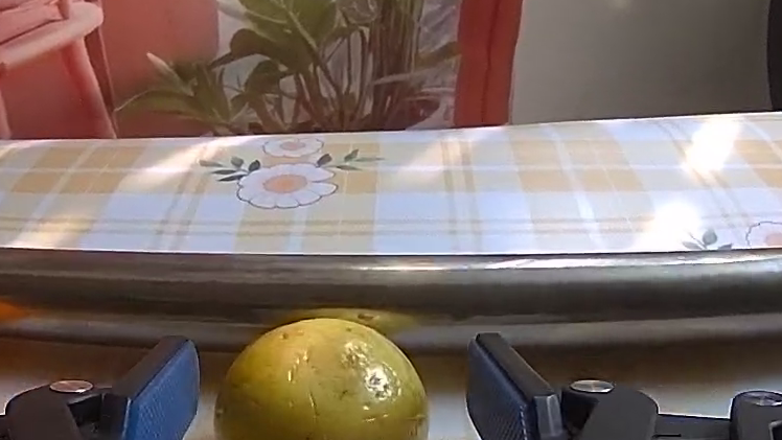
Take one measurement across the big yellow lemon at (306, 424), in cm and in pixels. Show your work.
True size ≈ 4.5 cm
Endpoints: (215, 424), (427, 424)
Size in the image = 427 − 215 = 212 px
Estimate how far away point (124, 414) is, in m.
0.10
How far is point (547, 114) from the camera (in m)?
1.31
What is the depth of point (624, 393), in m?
0.10
